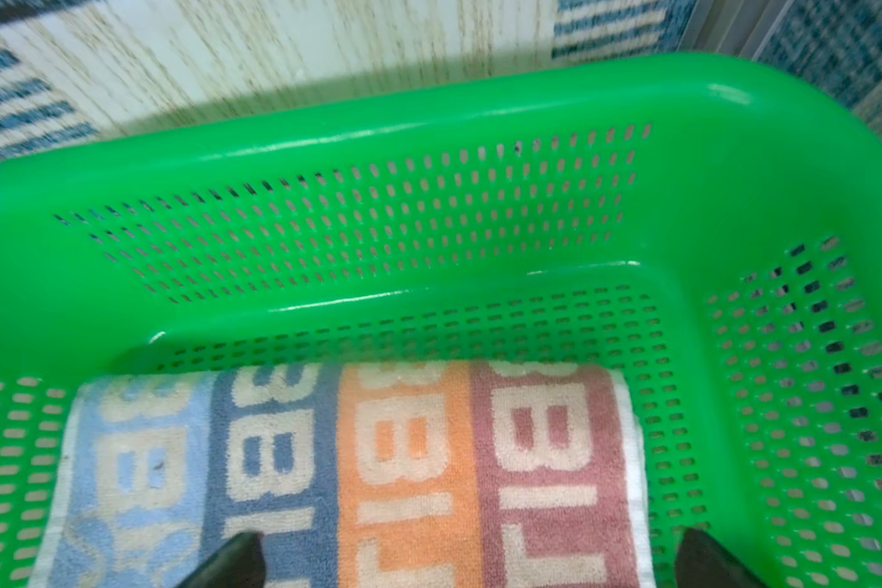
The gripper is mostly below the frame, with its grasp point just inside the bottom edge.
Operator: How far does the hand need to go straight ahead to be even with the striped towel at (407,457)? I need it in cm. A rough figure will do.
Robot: That'd be 8 cm.
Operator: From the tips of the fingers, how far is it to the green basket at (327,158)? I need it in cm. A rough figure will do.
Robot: Looks like 14 cm.
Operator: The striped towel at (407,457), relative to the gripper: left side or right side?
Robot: That's left.
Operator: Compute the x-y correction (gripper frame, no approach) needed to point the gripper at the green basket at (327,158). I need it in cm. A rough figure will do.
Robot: In the gripper frame, pointing the fingers straight at the green basket at (327,158) calls for a shift of 5 cm to the left and 6 cm up.
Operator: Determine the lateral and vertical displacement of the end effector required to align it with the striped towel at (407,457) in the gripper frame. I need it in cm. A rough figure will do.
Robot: You'd move 3 cm to the left and 5 cm down.
